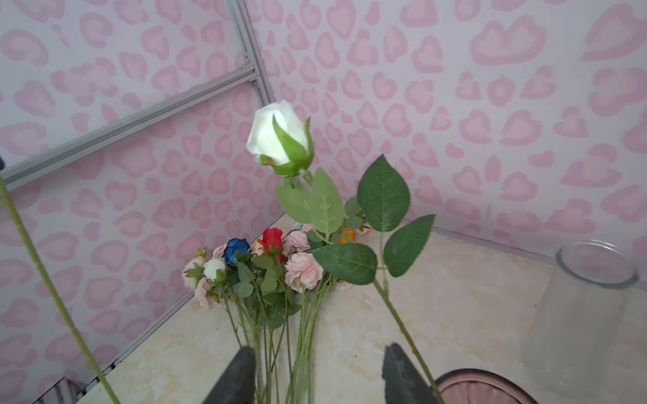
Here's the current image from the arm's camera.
the white rose @ (281, 134) range from camera: 22.1 centimeters
distance from camera to point (197, 296): 64.8 centimeters
point (422, 339) camera distance: 49.3 centimeters
point (427, 160) depth beyond point (623, 199): 17.9 centimeters
camera distance point (101, 25) minus point (541, 81): 9.7 centimeters
camera range to point (125, 56): 58.2 centimeters
